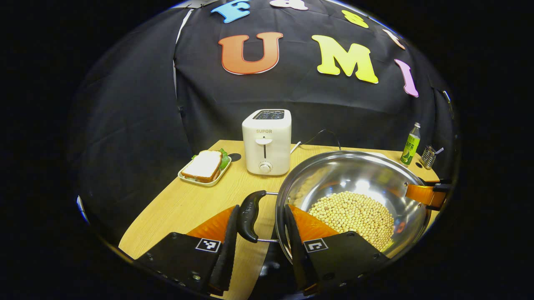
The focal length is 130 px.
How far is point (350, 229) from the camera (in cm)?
14.8
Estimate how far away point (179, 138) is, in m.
0.592
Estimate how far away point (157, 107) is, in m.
0.446
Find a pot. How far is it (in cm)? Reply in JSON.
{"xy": [358, 172], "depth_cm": 22.3}
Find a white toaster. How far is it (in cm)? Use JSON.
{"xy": [265, 125], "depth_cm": 29.4}
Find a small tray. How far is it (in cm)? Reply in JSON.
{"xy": [212, 183], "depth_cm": 30.7}
